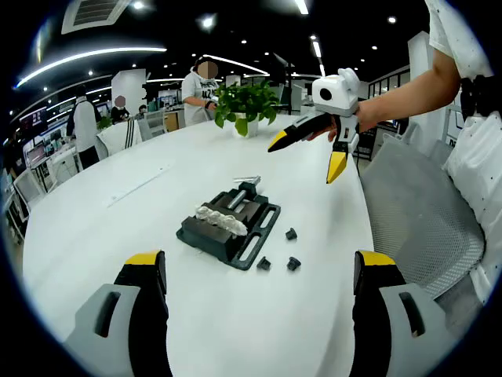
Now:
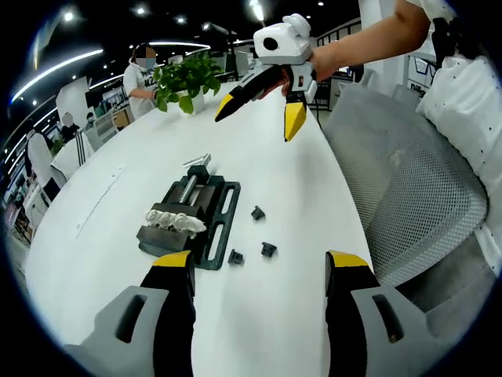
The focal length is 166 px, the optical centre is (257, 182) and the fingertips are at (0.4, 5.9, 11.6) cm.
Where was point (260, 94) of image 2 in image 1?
[309, 136]
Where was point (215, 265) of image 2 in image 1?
[244, 265]
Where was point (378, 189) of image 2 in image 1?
[397, 236]
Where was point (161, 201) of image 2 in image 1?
[210, 202]
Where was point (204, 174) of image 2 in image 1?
[252, 192]
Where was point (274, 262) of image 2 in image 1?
[296, 274]
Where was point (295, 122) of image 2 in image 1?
[337, 168]
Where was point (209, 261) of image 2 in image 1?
[240, 261]
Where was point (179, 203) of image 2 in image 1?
[227, 208]
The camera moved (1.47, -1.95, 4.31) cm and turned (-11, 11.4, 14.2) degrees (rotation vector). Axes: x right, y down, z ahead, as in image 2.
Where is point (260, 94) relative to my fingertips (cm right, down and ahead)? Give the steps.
Match in image 1: (309, 136)
Lens distortion: small
Corrected for the turn = (309, 136) rotated by (11, -11.4, -14.2) degrees = (260, 94)
Disparity in x = 260 - 260 = 0 px, too small to triangulate
Depth ~ 25.5 cm
Right of the camera ~ 0.4 cm
Down from the camera ~ -14.9 cm
Offset = (right, down, depth) - fingertips = (0.4, -14.9, 25.5) - (0.4, 5.9, 11.6) = (0.0, -20.8, 13.9) cm
Is that point where the fingertips would close? no
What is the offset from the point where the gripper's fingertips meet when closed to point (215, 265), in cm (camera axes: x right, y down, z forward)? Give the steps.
Match in image 1: (244, 265)
Lens distortion: large, but it mostly cancels out here
Corrected for the turn = (244, 265) rotated by (11, -11.4, -14.2) degrees = (229, 234)
Disparity in y = 234 - 265 = -31 px
Pixels from centre = 234 - 182 = 52 px
Depth = (focal length * move down - pixels from centre * move ahead) / disparity = (166 * (-1.95) - 52 * 4.31) / (-31) = (-323.7 - 224.12) / (-31) = -547.82 / (-31) = 17.7 cm
Right of the camera ~ -5.1 cm
Down from the camera ~ 9.9 cm
Offset = (right, down, depth) - fingertips = (-5.1, 9.9, 17.7) - (0.4, 5.9, 11.6) = (-5.5, 4.0, 6.1) cm
Is that point where the fingertips would close? no
